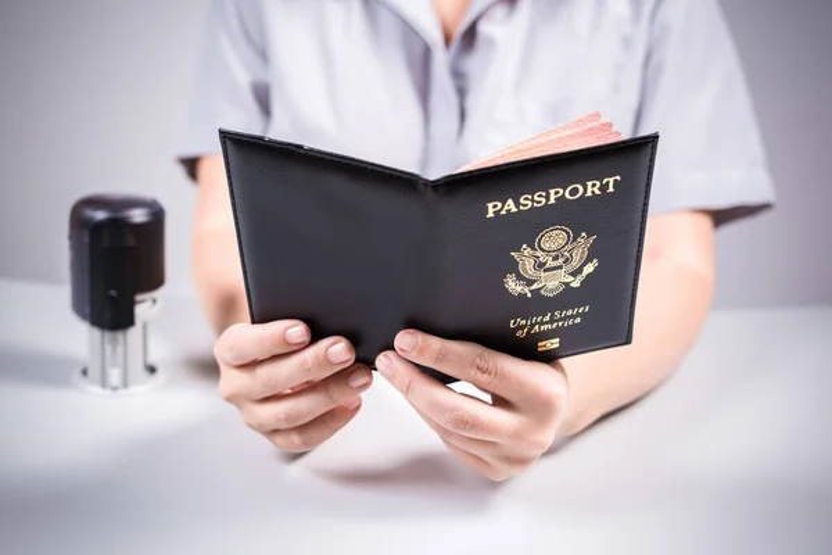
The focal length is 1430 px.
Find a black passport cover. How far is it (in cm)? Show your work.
Pixel: (444, 246)
Edges: (240, 233), (639, 258)
Size in pixels = √((639 − 240)² + (258 − 233)²) = 400 px
Actual size ≈ 17.5 cm
Distance = focal length × actual size / size in pixels = 1430 × 17.5 / 400 = 62.6 cm
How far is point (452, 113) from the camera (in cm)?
89.7
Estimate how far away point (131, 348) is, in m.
0.814
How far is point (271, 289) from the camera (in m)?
0.654
